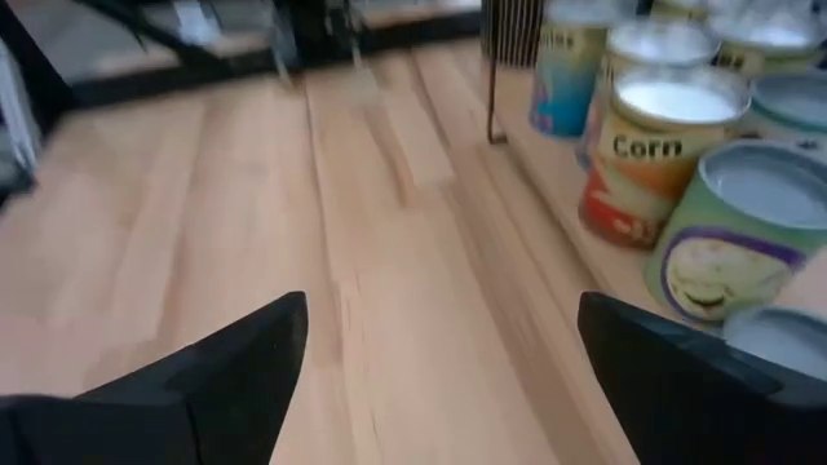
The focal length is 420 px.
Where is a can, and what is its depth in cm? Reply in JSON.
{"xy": [744, 233], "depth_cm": 19.2}
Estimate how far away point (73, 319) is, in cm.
33.7
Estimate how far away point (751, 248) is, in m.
0.194
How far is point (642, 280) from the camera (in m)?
0.267
